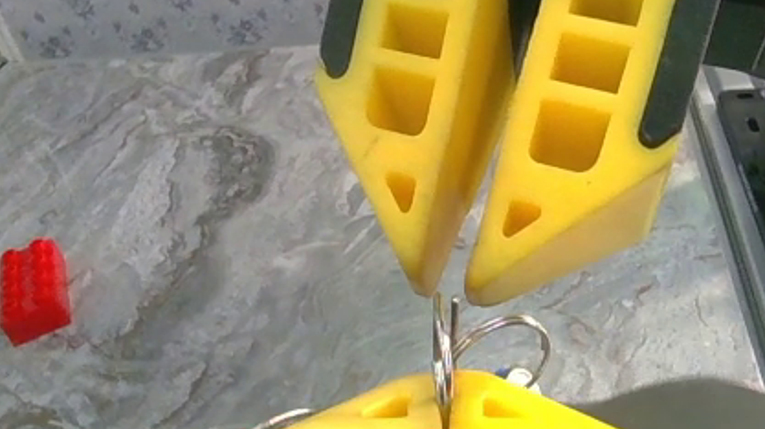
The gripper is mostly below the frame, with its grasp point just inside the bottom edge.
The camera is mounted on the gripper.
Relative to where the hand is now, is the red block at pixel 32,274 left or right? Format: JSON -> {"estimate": "left"}
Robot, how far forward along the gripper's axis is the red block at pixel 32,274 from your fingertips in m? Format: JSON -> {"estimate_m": 0.271}
